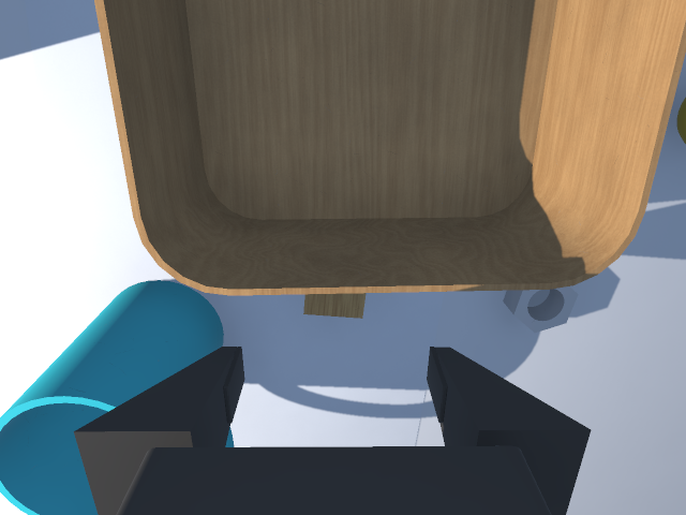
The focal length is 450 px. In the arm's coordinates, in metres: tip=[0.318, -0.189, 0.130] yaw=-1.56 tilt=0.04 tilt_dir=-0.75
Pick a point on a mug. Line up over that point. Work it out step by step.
Mug: at (98, 377)
Where the gripper would land: (332, 285)
Offset right in the picture ≈ -0.090 m
Offset up in the picture ≈ -0.011 m
Picture right, in the arm's axes = (cos(yaw), sin(yaw)) = (cos(-1.56), sin(-1.56)) = (0.011, -1.000)
Picture up, in the arm's axes = (-sin(yaw), cos(yaw)) = (1.000, 0.011)
Move = offset right × picture right + offset up × picture up = -0.090 × (0.011, -1.000) + (-0.011) × (1.000, 0.011) = (-0.012, 0.090) m
Target = tip + move = (0.318, -0.189) + (-0.012, 0.090) = (0.306, -0.099) m
Length of the move = √((-0.012)² + 0.090²) = 0.091 m
Lined up already (within 0.02 m)? 0.091 ≥ 0.02, so no
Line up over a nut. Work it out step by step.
Nut: at (543, 311)
Where the gripper would land: (332, 285)
Offset right in the picture ≈ 0.125 m
Offset up in the picture ≈ -0.029 m
Picture right, in the arm's axes = (cos(yaw), sin(yaw)) = (cos(-1.56), sin(-1.56)) = (0.011, -1.000)
Picture up, in the arm's axes = (-sin(yaw), cos(yaw)) = (1.000, 0.011)
Move = offset right × picture right + offset up × picture up = 0.125 × (0.011, -1.000) + (-0.029) × (1.000, 0.011) = (-0.028, -0.125) m
Target = tip + move = (0.318, -0.189) + (-0.028, -0.125) = (0.290, -0.314) m
Length of the move = √((-0.028)² + (-0.125)²) = 0.128 m
Lined up already (within 0.02 m)? 0.128 ≥ 0.02, so no
